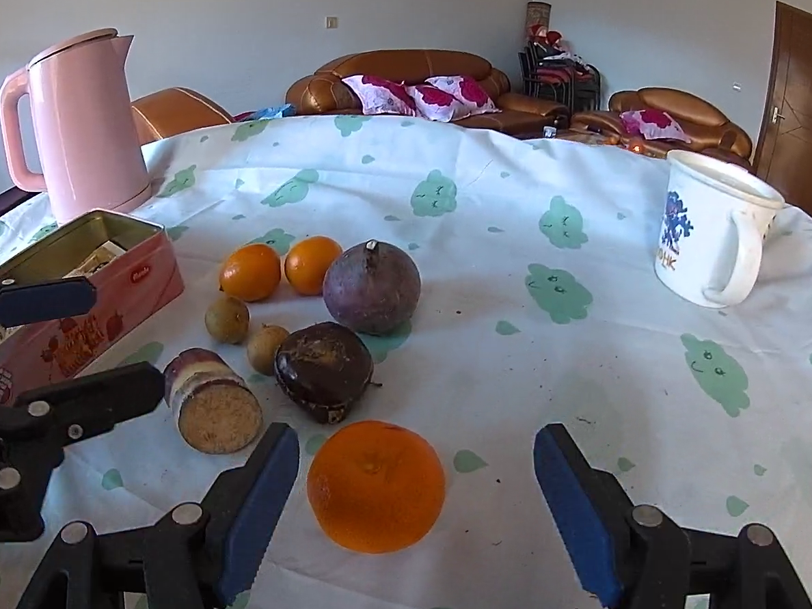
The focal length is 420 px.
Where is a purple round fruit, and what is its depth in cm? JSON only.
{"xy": [373, 285], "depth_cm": 20.5}
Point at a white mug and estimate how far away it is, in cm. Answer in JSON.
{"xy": [718, 211], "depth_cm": 21.7}
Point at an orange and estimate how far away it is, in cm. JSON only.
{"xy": [376, 476], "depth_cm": 12.3}
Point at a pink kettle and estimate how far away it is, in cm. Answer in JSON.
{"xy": [88, 180], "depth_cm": 35.0}
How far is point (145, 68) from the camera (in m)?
1.723
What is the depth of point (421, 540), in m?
0.137
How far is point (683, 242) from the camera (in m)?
0.251
